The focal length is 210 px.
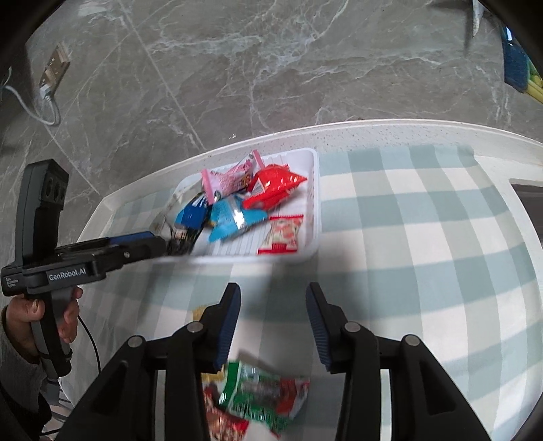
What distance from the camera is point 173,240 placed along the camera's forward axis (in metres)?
0.27

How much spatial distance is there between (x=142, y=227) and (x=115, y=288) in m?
0.15

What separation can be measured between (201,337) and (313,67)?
12.40 inches

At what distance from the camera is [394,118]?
24.6cm

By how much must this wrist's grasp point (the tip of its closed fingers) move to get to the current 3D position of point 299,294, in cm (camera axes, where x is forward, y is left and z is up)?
(7.7, -2.7, -2.3)

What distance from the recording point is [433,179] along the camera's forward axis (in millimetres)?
226

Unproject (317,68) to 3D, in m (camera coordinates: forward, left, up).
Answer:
(0.212, -0.062, 0.228)

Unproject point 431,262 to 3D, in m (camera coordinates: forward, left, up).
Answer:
(0.172, -0.167, -0.027)

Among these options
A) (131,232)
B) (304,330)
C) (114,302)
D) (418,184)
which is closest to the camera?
(304,330)

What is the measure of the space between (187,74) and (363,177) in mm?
310

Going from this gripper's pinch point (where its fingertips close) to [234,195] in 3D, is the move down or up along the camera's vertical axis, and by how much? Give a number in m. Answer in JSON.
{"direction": "up", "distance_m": 0.086}

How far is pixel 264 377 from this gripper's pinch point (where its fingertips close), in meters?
0.10

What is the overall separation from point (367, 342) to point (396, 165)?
0.942 feet

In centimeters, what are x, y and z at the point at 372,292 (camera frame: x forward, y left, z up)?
(18.0, -9.8, -5.5)

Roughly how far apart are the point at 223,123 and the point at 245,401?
37.7cm

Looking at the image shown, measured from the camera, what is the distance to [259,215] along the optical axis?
245mm

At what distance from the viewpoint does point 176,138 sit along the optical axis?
13.11 inches

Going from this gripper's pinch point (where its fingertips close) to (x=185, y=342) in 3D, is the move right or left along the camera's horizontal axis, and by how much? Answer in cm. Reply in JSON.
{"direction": "left", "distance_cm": 3.3}

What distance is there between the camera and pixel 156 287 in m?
0.27

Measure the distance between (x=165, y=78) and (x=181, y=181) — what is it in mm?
207

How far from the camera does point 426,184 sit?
22.6cm

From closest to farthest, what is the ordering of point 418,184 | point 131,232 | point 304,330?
point 304,330 → point 418,184 → point 131,232

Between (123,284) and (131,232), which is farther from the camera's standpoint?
(131,232)

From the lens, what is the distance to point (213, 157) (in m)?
0.35

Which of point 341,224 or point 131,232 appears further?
point 131,232

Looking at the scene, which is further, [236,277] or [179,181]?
[179,181]

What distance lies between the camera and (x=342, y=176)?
0.28 m
